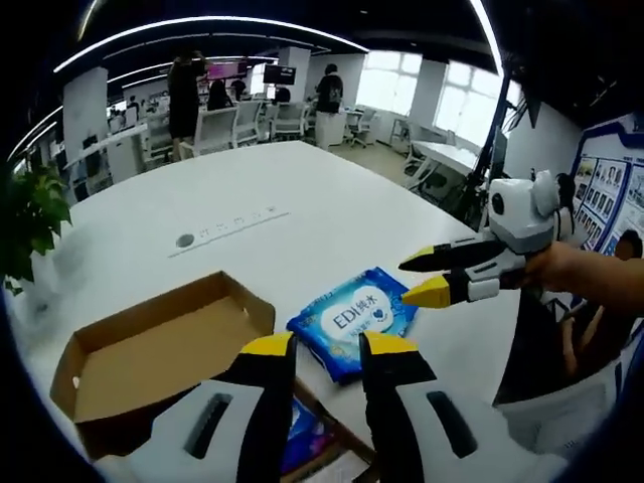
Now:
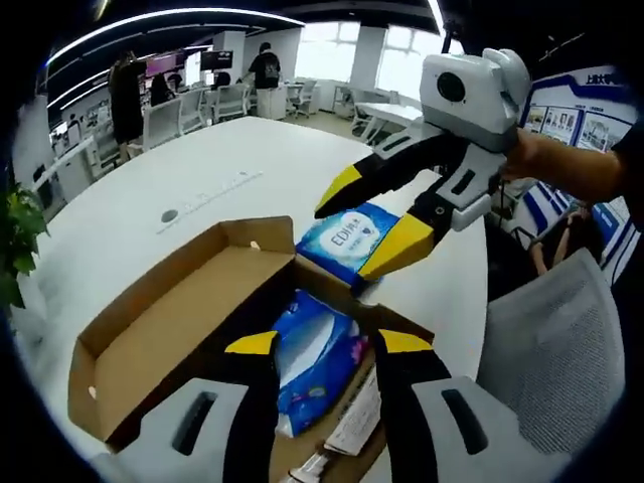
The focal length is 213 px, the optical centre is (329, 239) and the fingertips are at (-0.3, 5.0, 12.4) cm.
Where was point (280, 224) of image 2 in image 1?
[263, 310]
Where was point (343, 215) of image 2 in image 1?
[358, 290]
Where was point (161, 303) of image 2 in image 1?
[156, 331]
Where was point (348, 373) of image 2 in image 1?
[304, 459]
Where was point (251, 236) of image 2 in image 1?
[243, 302]
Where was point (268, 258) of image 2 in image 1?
[252, 331]
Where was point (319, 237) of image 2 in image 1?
[321, 313]
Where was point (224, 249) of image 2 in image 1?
[224, 297]
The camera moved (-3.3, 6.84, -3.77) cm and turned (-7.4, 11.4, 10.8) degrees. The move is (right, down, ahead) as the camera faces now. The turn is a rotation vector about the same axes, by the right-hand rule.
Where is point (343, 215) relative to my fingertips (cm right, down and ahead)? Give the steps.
Match in image 1: (358, 290)
Lens distortion: small
Corrected for the turn = (358, 290) rotated by (7.4, -11.4, -10.8) degrees = (322, 259)
Disparity in y = 259 - 215 = 44 px
Pixels from centre = 259 - 239 = 20 px
Depth = (focal length * move down - pixels from centre * move ahead) / disparity = (213 * 6.84 - 20 * (-3.77)) / 44 = (1456.92 - (-75.4)) / 44 = 1532.32 / 44 = 34.8 cm
Right of the camera = (x - centre x) * depth / focal length = (343 - 329) * 34.8 / 213 = 2.3 cm
Down from the camera = (y - centre y) * depth / focal length = (215 - 239) * 34.8 / 213 = -3.9 cm
Offset = (right, down, depth) - fingertips = (2.3, -3.9, 34.8) - (-0.3, 5.0, 12.4) = (2.6, -8.9, 22.4) cm
Between the fingers? no
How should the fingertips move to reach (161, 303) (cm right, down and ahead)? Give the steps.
Match in image 1: (156, 331)
Lens distortion: too large to triangulate
Depth by eye: about 19.6 cm
Right of the camera: about -21.1 cm
Down from the camera: about 8.1 cm
Offset = (right, down, depth) - fingertips = (-21.1, 8.1, 19.6) - (-0.3, 5.0, 12.4) = (-20.8, 3.1, 7.2) cm
Between the fingers? no
